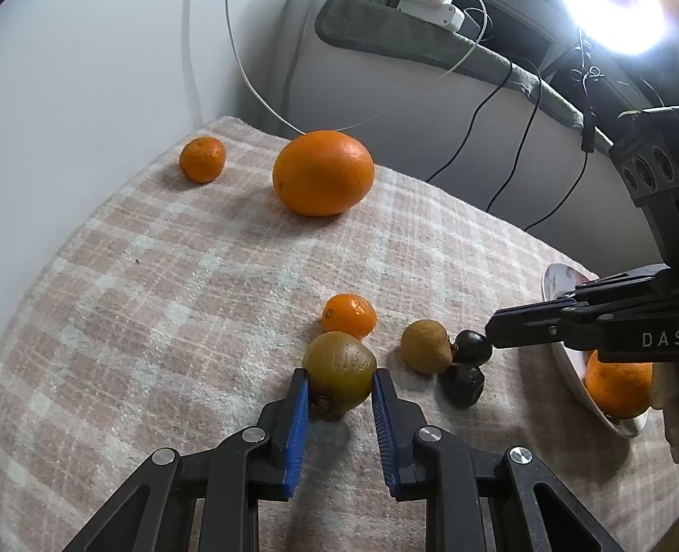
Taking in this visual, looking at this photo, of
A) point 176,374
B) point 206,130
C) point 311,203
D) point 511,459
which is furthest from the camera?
point 206,130

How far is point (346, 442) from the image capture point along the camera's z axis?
116 millimetres

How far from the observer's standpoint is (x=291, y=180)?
19.0 cm

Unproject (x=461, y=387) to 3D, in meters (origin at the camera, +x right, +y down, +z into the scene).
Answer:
(0.064, 0.057, 0.139)

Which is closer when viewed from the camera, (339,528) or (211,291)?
(339,528)

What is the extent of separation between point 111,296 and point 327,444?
0.438 feet

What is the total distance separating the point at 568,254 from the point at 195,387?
63.5 centimetres

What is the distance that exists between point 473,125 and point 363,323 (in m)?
0.388

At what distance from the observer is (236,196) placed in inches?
8.44

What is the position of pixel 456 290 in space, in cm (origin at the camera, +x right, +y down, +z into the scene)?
(8.7, 1.0, 21.1)

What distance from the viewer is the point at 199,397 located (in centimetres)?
11.1

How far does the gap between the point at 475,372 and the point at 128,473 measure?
0.559 feet

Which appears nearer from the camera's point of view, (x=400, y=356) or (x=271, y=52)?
(x=400, y=356)

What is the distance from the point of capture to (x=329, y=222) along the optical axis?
0.722 feet

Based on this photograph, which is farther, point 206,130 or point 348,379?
point 206,130

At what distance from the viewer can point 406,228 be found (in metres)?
0.241

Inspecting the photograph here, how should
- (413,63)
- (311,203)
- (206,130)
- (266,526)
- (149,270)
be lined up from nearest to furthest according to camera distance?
(266,526) < (149,270) < (311,203) < (206,130) < (413,63)

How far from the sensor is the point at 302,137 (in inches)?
7.64

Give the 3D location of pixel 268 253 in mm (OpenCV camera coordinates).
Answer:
(-44, -14, 182)

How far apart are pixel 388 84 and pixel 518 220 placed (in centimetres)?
31.3

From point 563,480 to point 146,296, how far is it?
27.3cm

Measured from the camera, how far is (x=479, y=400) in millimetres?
150

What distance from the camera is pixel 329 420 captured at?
4.78 inches
